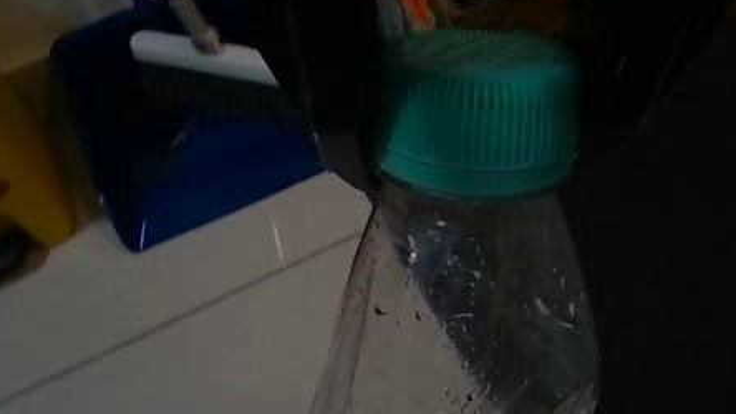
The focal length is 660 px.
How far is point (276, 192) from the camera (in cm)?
77.2
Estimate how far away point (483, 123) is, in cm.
7.6
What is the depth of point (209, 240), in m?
0.74
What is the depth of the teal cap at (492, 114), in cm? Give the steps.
Actual size ≈ 2.4 cm
Endpoints: (382, 107), (576, 120)
Size in pixels = √((576 - 382)² + (120 - 107)²) = 194 px
Depth = focal length × actual size / size in pixels = 660 × 2.4 / 194 = 8.2 cm
